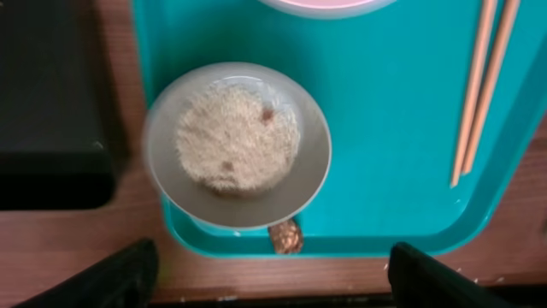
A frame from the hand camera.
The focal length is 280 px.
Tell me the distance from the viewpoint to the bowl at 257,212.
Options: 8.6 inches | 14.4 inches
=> 8.6 inches
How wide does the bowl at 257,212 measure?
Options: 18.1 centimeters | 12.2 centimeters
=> 12.2 centimeters
